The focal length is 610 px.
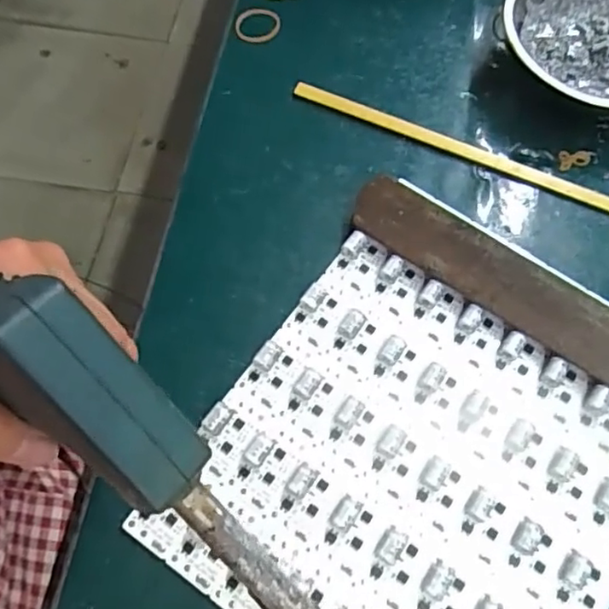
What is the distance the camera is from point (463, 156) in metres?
0.372

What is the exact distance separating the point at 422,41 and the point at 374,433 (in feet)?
0.890

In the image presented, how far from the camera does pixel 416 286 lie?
33.9cm

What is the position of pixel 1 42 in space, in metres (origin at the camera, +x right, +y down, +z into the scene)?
(-0.678, -0.593, 1.412)

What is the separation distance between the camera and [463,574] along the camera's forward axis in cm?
28.1

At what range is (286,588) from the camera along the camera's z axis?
0.755 feet

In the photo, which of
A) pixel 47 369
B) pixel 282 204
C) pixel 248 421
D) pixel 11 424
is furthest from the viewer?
pixel 282 204

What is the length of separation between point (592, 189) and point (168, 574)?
1.038 ft

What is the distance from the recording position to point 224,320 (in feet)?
1.103

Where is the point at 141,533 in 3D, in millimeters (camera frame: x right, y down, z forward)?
(-73, 104, 289)

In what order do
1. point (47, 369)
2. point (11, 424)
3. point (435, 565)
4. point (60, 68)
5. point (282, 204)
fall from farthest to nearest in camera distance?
point (60, 68) > point (282, 204) > point (435, 565) > point (11, 424) > point (47, 369)

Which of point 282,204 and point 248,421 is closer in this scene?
point 248,421

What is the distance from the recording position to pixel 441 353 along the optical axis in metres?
0.323

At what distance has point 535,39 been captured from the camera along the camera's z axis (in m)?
0.396

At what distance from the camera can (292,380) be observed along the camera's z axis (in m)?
0.315

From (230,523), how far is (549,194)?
0.267 metres

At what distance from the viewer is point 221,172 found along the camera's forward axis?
0.381 meters

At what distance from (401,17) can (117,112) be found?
3.602 ft

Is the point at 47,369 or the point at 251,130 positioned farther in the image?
the point at 251,130

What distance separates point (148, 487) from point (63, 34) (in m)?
1.464

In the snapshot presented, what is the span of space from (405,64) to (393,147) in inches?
2.80

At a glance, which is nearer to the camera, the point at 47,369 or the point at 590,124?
the point at 47,369

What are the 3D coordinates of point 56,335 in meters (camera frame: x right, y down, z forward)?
(-0.073, 0.009, 0.188)
